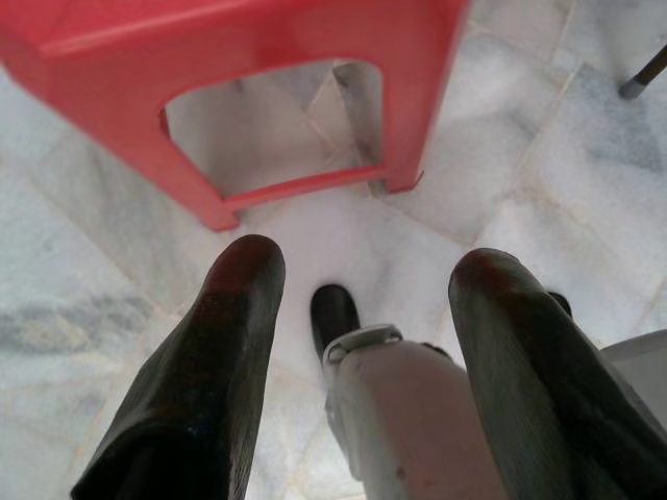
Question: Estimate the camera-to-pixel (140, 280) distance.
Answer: 0.645 m

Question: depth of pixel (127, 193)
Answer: 0.648 m

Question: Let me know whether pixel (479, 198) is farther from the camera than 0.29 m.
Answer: yes

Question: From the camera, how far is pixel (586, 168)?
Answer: 0.639 m

